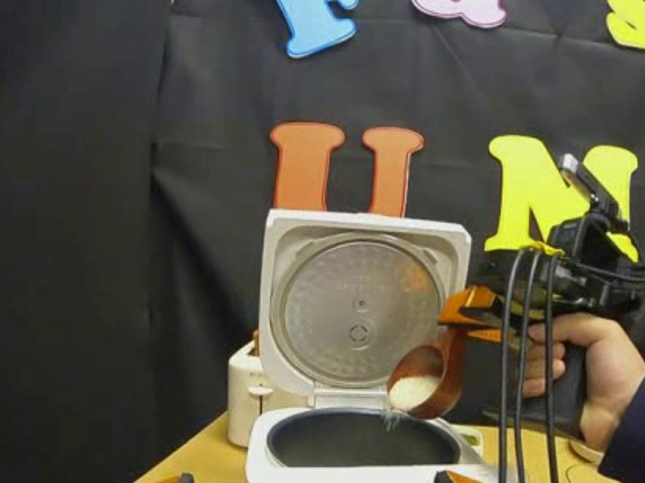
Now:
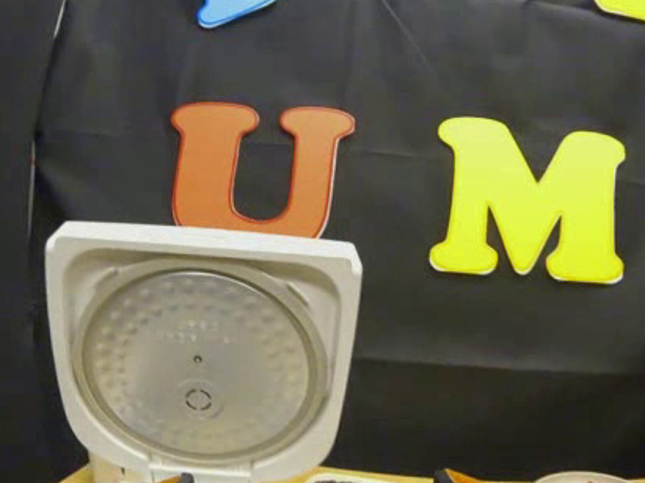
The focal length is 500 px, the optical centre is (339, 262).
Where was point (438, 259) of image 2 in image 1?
[491, 249]
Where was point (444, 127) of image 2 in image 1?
[494, 144]
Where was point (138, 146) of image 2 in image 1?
[242, 158]
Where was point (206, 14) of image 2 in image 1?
[293, 46]
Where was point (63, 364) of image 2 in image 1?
[264, 312]
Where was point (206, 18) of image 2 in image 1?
[293, 49]
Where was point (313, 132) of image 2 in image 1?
[389, 148]
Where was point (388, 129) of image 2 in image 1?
[449, 145]
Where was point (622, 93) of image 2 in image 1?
[635, 113]
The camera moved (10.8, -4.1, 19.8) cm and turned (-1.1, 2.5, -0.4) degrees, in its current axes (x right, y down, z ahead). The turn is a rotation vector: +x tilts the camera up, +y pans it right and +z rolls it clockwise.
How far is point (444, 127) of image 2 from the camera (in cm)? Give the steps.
In image 1: (494, 144)
Lens distortion: too large to triangulate
Depth: about 81.2 cm
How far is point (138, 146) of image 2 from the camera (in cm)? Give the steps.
In image 1: (242, 158)
Lens distortion: too large to triangulate
Depth: about 82.7 cm
